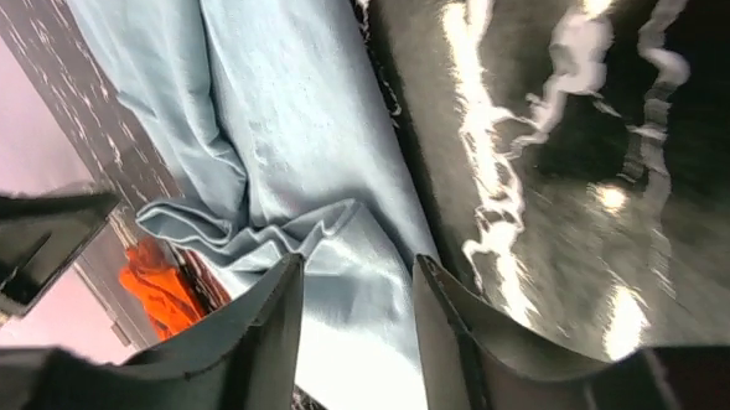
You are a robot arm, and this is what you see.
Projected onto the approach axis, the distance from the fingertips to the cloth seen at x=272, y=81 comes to 8.6 centimeters.
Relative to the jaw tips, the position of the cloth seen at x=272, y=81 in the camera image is higher.
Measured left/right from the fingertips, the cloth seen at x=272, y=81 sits 3.6 centimeters to the left.
